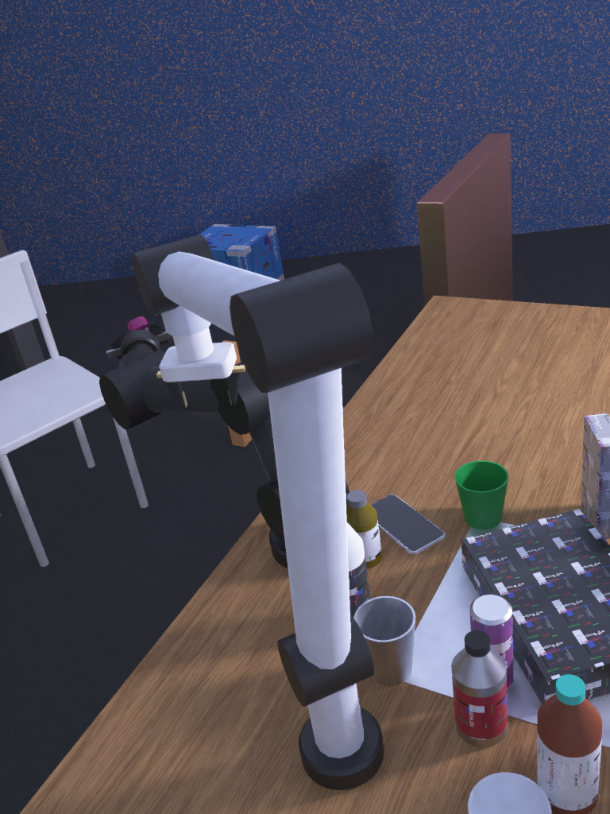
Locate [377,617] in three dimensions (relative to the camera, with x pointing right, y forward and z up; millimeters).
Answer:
(101, 1172, -292)

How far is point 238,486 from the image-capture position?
291.6 cm

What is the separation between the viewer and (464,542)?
4.242 ft

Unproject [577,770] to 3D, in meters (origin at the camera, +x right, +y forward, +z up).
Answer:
(0.297, 0.917, -0.395)

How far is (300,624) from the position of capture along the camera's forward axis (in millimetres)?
902

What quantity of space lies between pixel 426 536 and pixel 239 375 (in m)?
0.473

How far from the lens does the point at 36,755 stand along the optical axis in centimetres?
207.4

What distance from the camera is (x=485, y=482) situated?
1426mm

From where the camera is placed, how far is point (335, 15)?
13.164 ft

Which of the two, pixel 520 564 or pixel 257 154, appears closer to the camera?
pixel 520 564

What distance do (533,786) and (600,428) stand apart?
54.7 centimetres

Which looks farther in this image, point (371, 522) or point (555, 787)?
point (371, 522)

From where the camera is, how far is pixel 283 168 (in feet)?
14.476

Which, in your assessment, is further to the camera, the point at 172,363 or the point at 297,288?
the point at 172,363

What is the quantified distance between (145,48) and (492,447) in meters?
3.344

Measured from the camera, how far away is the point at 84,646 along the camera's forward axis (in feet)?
7.764

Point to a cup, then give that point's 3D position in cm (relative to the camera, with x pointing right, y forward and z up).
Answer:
(388, 626), at (11.7, 117.9, -30.6)

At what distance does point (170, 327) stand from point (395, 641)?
49.7 cm
